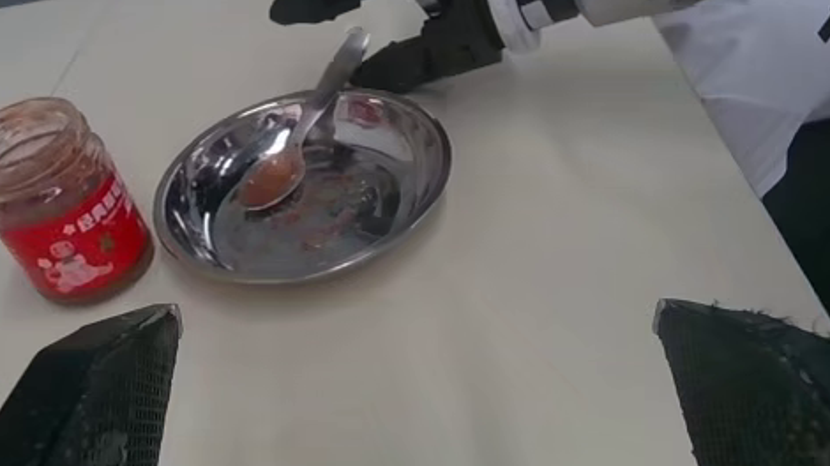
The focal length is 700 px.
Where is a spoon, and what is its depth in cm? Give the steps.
Location: (274, 179)
Edges: (251, 209), (367, 48)
Size in pixels = √((367 - 251)² + (209 - 48)²) = 198 px
Actual size ≈ 10.3 cm
Distance = focal length × actual size / size in pixels = 700 × 10.3 / 198 = 36.4 cm
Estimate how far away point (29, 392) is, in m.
0.068
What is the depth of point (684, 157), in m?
0.321
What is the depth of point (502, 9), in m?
0.303
